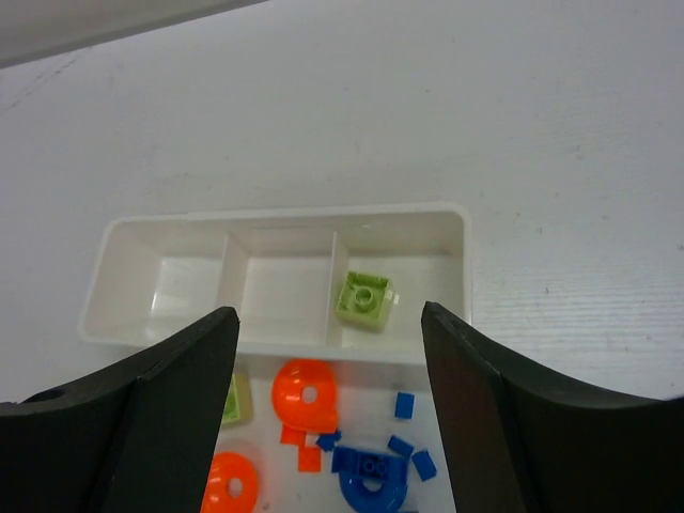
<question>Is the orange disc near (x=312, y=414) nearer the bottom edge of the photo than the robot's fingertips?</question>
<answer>Yes.</answer>
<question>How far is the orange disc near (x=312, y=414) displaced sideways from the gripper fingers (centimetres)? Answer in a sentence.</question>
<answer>To be in line with the orange disc near (x=312, y=414), the fingertips should slide 1.6 centimetres to the left.</answer>
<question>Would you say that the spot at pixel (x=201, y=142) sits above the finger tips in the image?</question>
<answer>Yes.</answer>
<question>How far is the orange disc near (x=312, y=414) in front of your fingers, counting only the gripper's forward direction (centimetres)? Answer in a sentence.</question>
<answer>The remaining forward travel before the fingers are even with the orange disc near (x=312, y=414) is 2.3 centimetres.</answer>
